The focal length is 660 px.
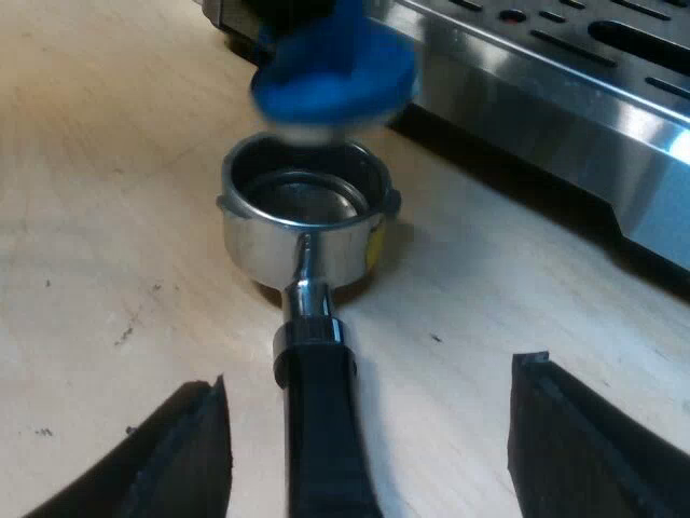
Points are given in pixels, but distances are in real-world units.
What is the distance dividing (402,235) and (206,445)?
0.171 m

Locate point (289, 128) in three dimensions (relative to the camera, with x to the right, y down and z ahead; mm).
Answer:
(-18, -40, 186)

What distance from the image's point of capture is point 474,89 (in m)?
0.260

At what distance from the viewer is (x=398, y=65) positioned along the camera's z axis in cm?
18.6

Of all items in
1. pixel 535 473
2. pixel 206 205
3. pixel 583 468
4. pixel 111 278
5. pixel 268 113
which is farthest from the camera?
pixel 206 205

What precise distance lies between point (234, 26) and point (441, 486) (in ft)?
0.823

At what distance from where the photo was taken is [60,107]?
323 millimetres

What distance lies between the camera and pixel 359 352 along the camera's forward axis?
229 millimetres

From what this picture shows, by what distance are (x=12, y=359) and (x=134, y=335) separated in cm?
4.0

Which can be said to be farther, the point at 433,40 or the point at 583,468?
the point at 433,40

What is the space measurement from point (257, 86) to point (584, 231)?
0.489 feet

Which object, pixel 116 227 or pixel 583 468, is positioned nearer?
pixel 583 468

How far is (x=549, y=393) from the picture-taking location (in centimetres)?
10.0

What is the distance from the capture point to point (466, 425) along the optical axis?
0.211m

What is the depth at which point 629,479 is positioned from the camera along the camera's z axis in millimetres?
77

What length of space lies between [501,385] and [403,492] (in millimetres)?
50

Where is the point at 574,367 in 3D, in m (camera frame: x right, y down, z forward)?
(0.074, 0.033, 0.225)

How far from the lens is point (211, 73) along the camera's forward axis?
343 mm

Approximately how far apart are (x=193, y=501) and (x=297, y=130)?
4.46 inches

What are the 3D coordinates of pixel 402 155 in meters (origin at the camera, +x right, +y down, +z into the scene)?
(0.022, -0.052, 0.300)

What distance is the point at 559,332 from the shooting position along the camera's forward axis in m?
0.235

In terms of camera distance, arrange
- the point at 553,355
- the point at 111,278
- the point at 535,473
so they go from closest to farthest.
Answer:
1. the point at 535,473
2. the point at 553,355
3. the point at 111,278

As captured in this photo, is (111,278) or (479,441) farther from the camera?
(111,278)
